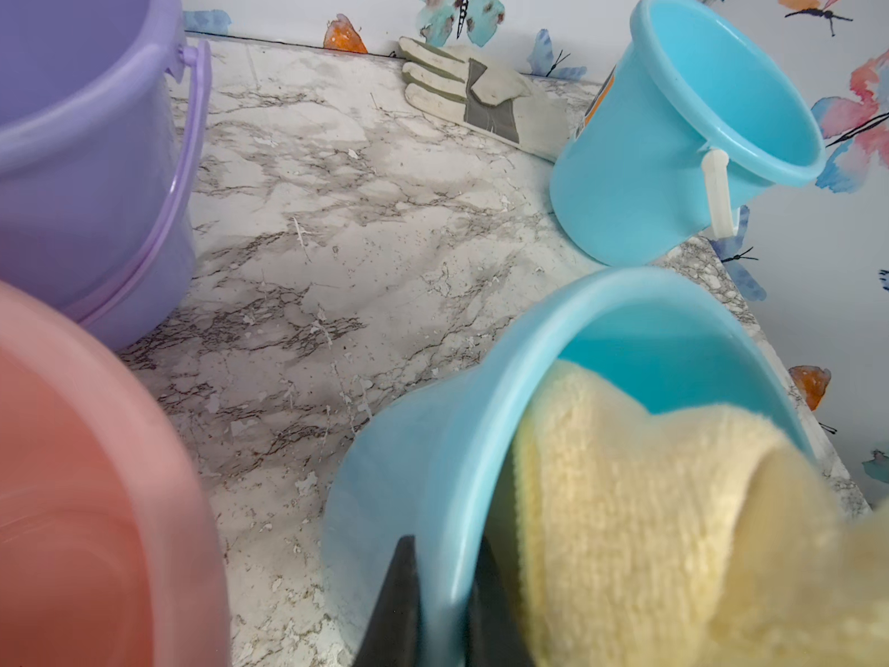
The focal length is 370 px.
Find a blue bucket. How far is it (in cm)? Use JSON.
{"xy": [697, 128], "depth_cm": 29.1}
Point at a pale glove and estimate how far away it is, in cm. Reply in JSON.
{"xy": [470, 91], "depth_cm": 49.9}
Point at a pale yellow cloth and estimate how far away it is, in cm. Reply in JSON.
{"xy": [693, 557], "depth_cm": 6.3}
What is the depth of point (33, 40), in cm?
20.0
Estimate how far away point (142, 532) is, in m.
0.09
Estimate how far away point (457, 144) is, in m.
0.46
